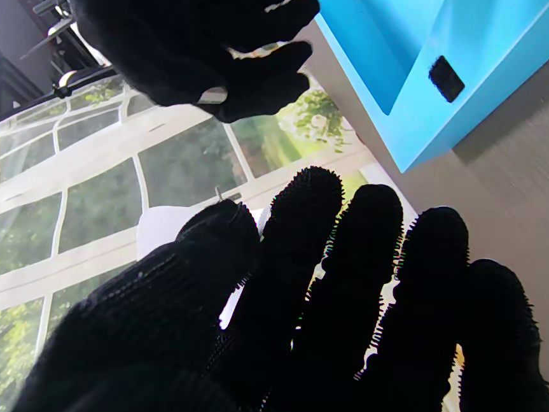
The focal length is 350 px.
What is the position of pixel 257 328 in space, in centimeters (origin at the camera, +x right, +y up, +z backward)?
(-0.5, -3.5, -9.8)

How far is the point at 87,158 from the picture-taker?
727 mm

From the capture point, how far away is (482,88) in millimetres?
198

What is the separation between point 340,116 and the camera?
26.05 inches

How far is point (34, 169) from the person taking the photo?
739 mm

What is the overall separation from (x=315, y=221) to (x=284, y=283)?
0.068 feet

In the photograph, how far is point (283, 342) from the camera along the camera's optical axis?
9.9 cm

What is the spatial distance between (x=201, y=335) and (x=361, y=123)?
56.1 centimetres

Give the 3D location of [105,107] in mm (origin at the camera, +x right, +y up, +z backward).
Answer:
(-394, 228, -829)

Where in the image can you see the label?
(160, 229)

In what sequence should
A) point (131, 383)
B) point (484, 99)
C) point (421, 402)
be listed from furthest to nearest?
point (484, 99), point (421, 402), point (131, 383)

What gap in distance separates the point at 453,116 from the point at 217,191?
44.1 cm

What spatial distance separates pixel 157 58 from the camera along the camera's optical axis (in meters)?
0.170

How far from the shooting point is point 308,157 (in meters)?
0.618

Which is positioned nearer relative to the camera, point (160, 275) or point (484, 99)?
point (160, 275)

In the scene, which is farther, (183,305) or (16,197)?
(16,197)

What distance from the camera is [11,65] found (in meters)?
3.148

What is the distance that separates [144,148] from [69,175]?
0.520ft
